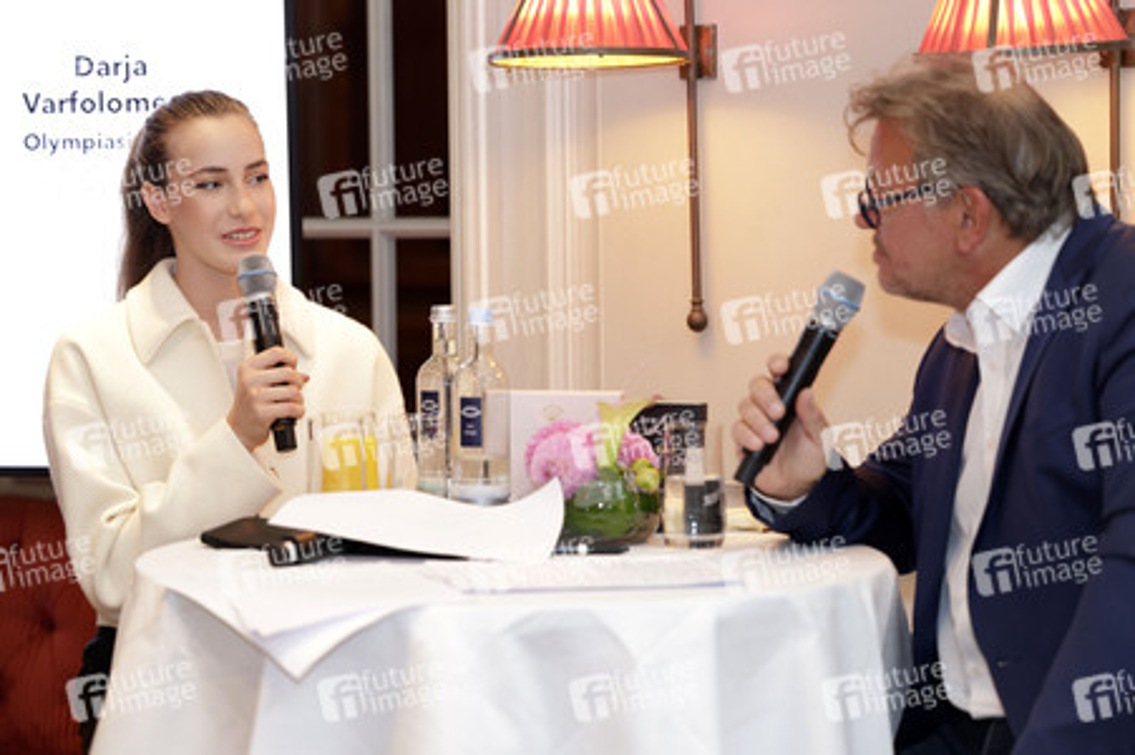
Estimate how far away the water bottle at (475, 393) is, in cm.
437.5
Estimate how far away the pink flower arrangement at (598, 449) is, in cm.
416.4
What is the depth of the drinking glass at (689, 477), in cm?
416.4
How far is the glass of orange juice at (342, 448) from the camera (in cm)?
451.6
